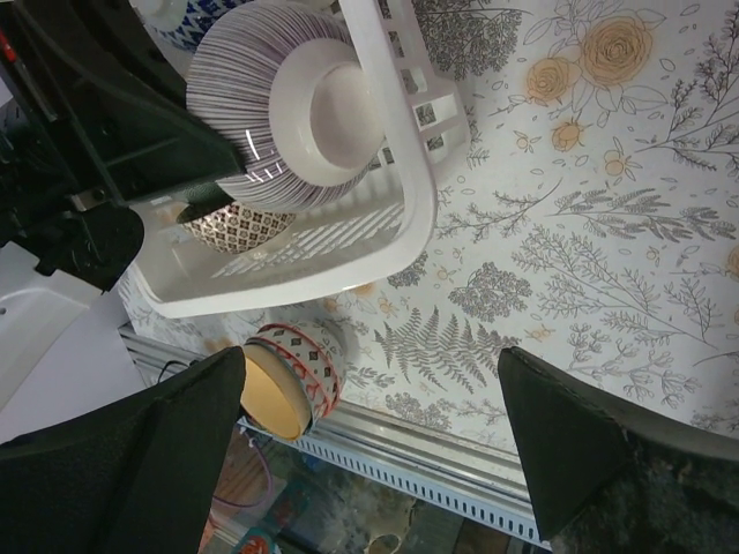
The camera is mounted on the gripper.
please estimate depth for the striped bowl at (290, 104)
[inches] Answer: The distance between the lens and the striped bowl at (290, 104) is 8.2 inches.
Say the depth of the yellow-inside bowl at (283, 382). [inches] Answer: The estimated depth of the yellow-inside bowl at (283, 382) from the camera is 17.1 inches.
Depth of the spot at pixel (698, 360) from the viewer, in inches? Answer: The depth of the spot at pixel (698, 360) is 13.1 inches.
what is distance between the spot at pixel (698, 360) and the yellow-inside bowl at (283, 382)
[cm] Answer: As the crow flies, the spot at pixel (698, 360) to the yellow-inside bowl at (283, 382) is 34.6 centimetres.
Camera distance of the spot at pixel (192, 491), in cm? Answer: Looking through the camera, the spot at pixel (192, 491) is about 10.4 centimetres away.
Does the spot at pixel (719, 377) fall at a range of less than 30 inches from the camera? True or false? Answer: True
